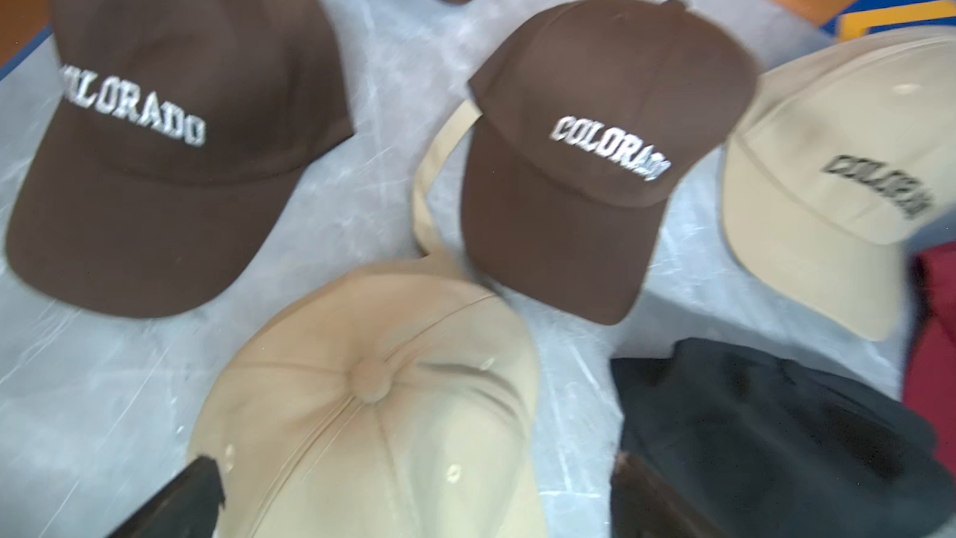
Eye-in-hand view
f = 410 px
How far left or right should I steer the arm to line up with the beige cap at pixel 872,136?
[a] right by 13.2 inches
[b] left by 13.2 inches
a
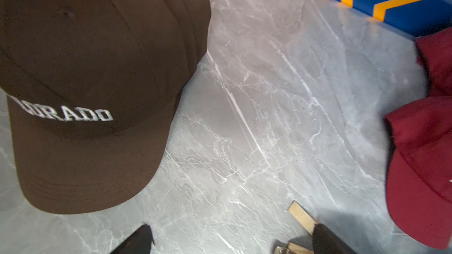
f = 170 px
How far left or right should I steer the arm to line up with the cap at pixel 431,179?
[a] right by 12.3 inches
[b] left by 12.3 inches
a
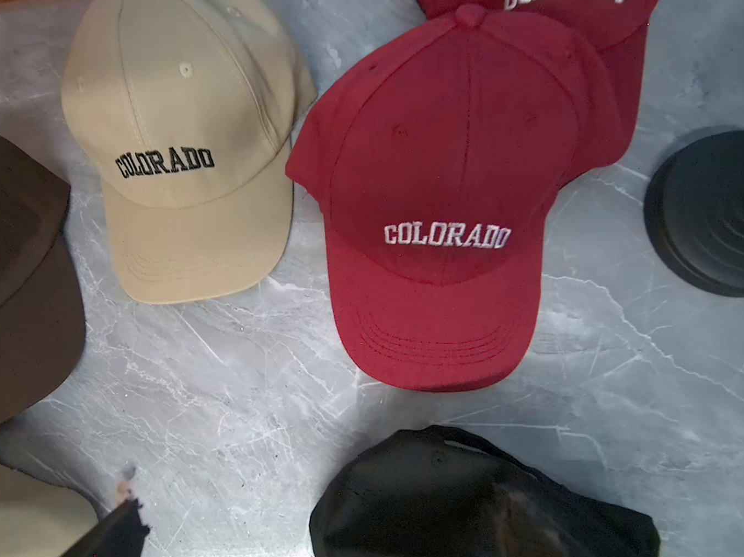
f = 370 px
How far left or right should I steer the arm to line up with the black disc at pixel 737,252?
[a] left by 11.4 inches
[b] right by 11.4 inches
b
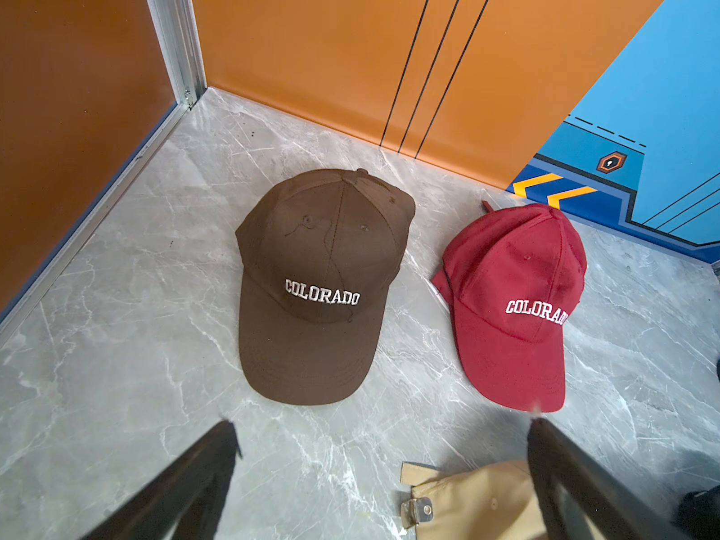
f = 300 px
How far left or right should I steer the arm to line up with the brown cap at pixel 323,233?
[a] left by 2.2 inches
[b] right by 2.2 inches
a
